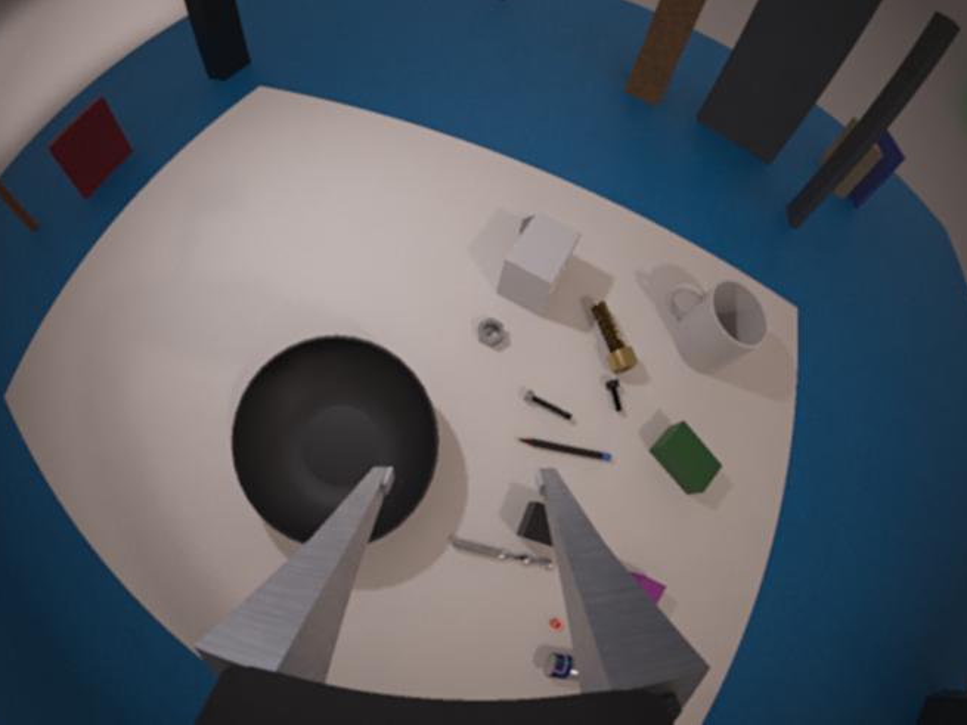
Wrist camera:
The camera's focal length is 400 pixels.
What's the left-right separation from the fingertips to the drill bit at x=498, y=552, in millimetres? 20 mm to the right
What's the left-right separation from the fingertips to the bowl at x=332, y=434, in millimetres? 137 mm to the left
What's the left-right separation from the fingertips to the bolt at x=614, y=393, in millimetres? 144 mm to the right
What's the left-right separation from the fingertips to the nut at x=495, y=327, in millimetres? 20 mm to the right
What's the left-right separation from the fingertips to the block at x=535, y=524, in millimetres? 51 mm to the right
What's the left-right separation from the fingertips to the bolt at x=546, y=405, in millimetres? 70 mm to the right
